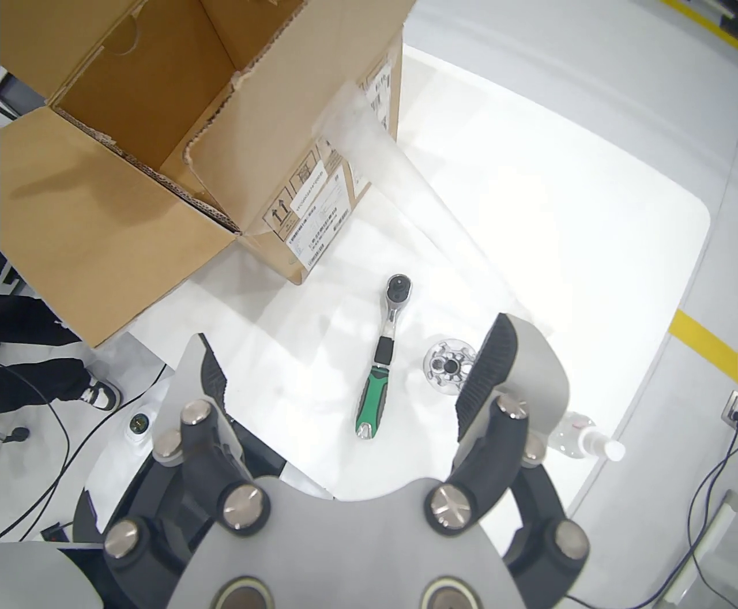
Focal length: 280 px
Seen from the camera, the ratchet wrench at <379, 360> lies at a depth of 34.0cm.
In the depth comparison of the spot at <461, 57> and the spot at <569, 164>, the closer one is the spot at <569, 164>.
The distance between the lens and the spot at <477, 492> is 6.5cm.
